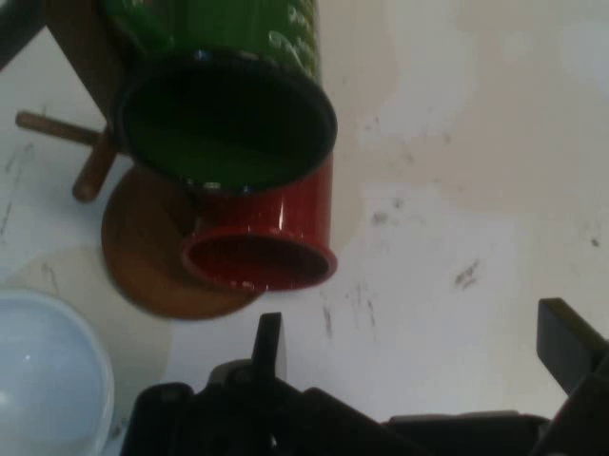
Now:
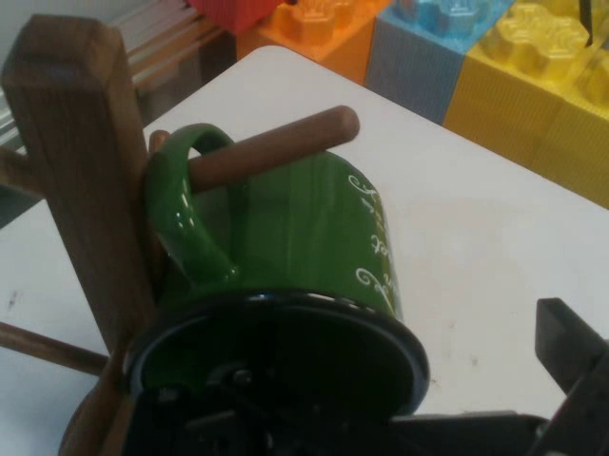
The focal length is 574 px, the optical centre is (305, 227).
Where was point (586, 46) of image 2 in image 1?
out of view
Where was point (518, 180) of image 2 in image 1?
out of view
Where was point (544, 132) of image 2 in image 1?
out of view
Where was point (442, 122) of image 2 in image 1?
out of view
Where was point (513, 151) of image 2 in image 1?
out of view
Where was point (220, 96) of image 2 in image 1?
out of view
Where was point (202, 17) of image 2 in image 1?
out of view
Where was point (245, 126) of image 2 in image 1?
out of view
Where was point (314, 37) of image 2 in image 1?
out of view
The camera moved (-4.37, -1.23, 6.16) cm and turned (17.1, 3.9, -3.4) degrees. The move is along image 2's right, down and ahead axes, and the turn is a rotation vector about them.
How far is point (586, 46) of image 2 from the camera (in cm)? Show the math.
Same point in image 1: out of view, so can't triangulate
Depth by eye ≈ 105.2 cm
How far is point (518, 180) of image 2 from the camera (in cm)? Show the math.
Same point in image 1: out of view, so can't triangulate
Depth by eye ≈ 62.7 cm
